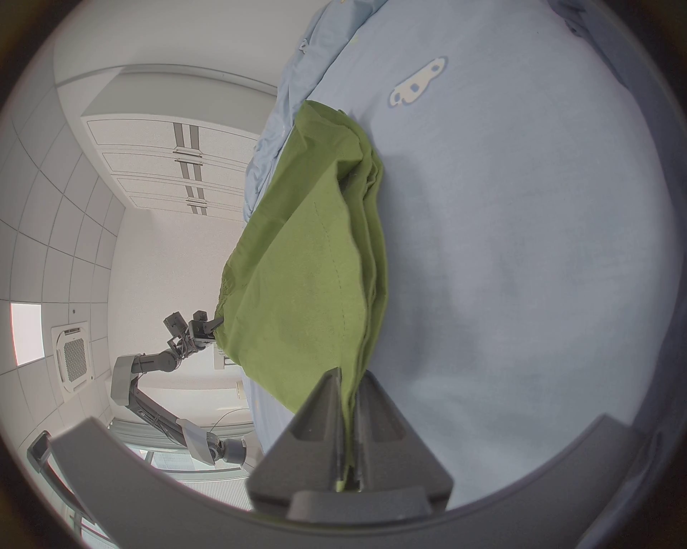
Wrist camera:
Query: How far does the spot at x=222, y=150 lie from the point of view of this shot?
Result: 104.1 cm
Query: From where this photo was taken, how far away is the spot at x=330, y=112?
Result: 11.8 cm
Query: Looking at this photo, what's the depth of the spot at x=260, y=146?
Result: 56.8 cm
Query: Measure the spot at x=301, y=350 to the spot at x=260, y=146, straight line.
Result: 74.5 cm
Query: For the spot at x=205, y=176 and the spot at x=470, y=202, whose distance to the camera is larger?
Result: The spot at x=205, y=176
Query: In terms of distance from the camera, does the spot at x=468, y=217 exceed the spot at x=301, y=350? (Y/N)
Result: N
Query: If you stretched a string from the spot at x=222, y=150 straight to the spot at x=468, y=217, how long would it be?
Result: 161.4 cm
